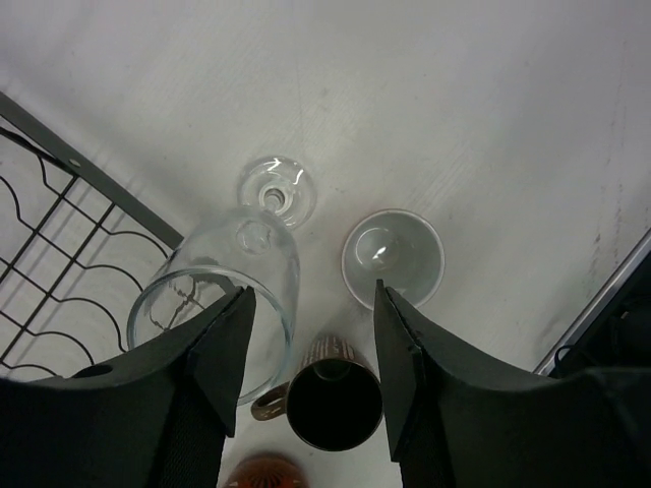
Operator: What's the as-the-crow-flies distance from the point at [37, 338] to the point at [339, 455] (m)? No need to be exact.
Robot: around 0.28 m
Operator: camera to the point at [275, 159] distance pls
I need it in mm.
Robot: around 333 mm
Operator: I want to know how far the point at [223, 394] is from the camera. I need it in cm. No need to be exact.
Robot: around 11 cm
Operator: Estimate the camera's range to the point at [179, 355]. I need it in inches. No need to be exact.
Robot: around 3 in
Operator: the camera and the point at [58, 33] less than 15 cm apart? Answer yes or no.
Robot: no
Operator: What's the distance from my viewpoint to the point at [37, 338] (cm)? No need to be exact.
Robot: around 33 cm
